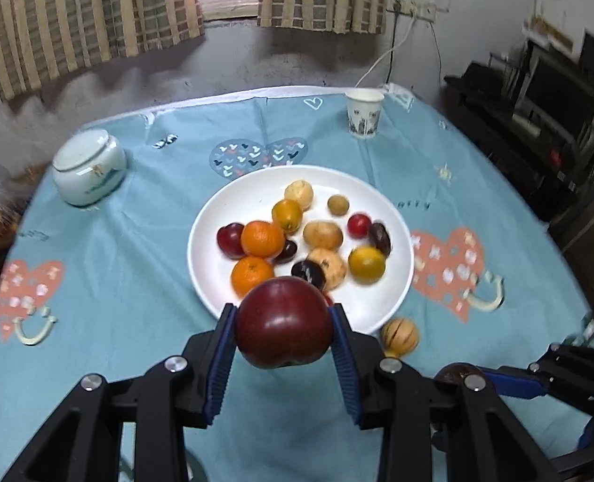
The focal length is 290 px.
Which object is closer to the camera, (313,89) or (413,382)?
(413,382)

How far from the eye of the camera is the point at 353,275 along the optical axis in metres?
0.310

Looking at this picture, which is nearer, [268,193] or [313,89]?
[268,193]

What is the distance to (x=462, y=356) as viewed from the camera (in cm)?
27.0

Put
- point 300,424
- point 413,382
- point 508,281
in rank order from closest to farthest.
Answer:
point 413,382
point 300,424
point 508,281

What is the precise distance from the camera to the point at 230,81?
3.220ft

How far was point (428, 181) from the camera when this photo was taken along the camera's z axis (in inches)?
17.19

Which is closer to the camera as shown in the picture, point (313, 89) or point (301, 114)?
point (301, 114)

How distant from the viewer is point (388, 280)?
1.025 feet

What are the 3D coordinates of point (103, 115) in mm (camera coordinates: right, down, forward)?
(-779, -508, 899)

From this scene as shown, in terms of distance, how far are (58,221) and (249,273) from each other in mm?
352

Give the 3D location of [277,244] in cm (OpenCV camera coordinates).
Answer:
(-1.9, 0.4, 29.2)

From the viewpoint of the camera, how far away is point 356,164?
17.96 inches

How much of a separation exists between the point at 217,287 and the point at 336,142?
0.338 m

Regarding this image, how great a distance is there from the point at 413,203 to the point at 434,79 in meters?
1.117

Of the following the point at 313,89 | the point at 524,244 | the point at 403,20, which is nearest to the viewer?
the point at 524,244

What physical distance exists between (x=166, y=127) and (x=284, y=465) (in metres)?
0.586

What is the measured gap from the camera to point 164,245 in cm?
33.8

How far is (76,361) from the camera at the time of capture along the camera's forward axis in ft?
0.758

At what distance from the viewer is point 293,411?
23.3 centimetres

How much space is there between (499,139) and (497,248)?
81.6 centimetres

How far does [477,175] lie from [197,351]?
533 millimetres

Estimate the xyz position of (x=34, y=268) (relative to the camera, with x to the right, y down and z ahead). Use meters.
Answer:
(-0.380, 0.043, 0.289)
